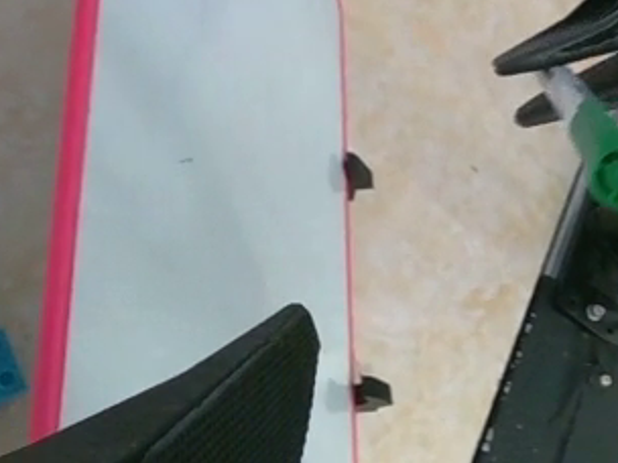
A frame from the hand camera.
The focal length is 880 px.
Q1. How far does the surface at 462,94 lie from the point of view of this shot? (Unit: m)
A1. 0.688 m.

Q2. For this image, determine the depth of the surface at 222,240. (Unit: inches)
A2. 14.0 in.

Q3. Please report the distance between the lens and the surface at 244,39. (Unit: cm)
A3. 41.2 cm.

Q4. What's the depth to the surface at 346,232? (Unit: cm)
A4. 55.7 cm.

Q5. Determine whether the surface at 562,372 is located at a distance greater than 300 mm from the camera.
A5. Yes.

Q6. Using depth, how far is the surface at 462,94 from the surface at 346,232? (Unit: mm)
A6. 195 mm.

